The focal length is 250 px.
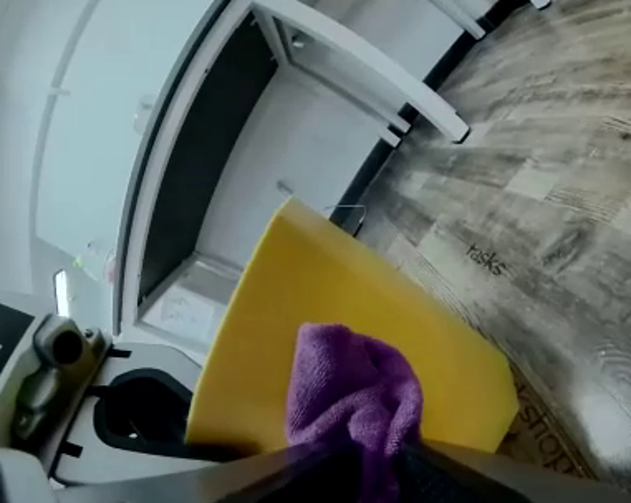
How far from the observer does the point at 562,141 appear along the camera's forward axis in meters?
0.296

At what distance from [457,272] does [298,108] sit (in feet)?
4.075

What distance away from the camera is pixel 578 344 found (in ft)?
0.492

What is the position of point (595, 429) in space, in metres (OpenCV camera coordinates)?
(0.238, 0.141, 0.091)

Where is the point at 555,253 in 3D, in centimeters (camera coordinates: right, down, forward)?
(29.6, -1.5, 22.8)

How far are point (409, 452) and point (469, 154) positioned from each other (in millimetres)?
701

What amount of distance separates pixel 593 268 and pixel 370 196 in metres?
1.137

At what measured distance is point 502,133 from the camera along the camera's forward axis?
478 millimetres

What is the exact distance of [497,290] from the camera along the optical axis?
29.1 centimetres

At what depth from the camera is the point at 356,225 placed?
1.185 meters

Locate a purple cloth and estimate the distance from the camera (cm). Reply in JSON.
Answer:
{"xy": [356, 422], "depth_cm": 8.7}

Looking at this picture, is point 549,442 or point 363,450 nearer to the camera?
point 363,450

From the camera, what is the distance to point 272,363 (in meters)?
0.120

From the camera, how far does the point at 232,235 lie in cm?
151.9

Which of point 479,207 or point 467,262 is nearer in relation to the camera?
point 467,262

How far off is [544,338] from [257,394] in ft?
0.964

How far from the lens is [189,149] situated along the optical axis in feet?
2.856

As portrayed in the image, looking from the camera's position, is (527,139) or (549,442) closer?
(549,442)
